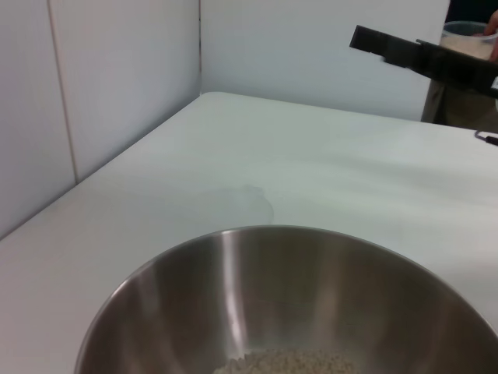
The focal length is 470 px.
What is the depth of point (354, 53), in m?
0.768
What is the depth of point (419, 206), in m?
0.542
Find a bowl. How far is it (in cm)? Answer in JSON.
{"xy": [230, 294], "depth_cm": 33.7}
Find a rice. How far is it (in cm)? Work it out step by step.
Location: (275, 361)
Edges: (229, 361), (349, 361)
Apparent span = 349 - 229 = 120 px
Physical span ~ 8.5 cm
Distance from the camera = focal length * physical span / apparent span = 470 * 8.5 / 120 = 33.3 cm
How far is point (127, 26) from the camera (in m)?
0.605
